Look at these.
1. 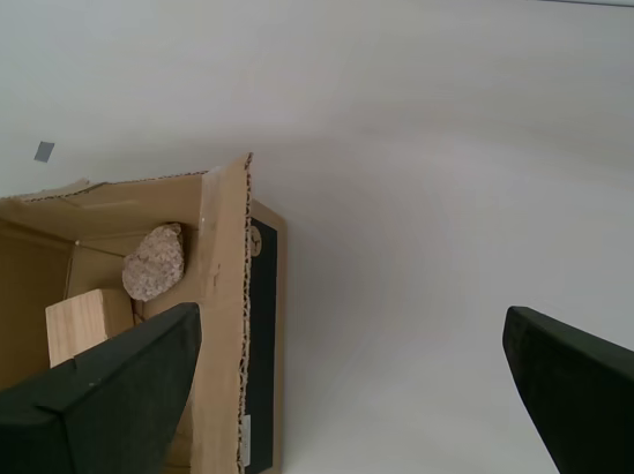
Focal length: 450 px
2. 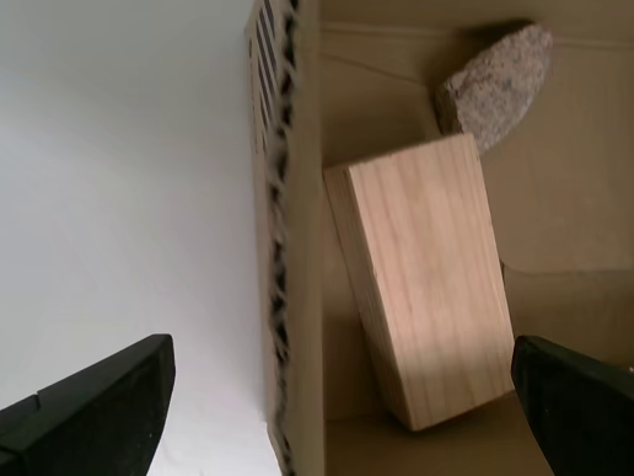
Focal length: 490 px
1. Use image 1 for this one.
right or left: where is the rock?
Left.
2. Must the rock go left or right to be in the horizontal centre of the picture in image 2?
Left.
